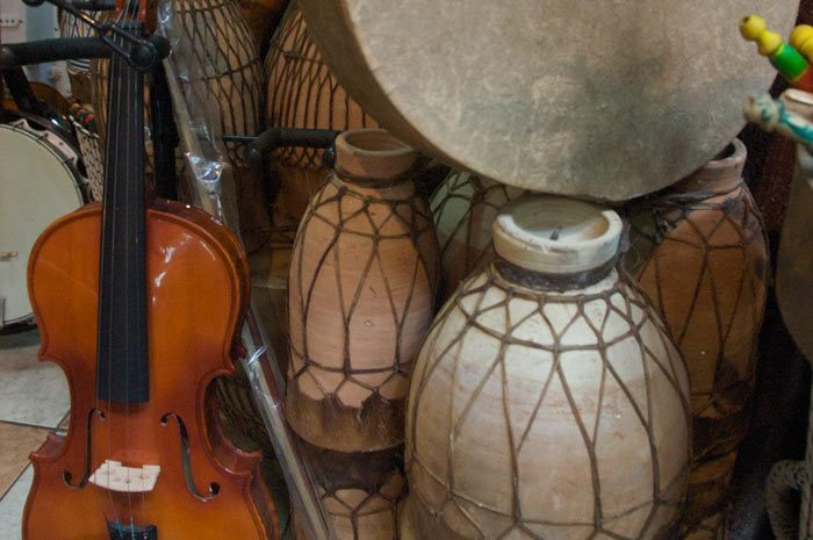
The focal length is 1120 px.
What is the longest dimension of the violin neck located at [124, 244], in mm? 238 mm
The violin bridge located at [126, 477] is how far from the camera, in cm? 73.1 cm
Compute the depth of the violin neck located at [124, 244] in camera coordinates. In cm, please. 70.5 cm
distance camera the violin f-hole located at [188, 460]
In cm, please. 75.0 cm
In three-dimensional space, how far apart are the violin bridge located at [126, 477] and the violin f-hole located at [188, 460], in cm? 4.3 cm
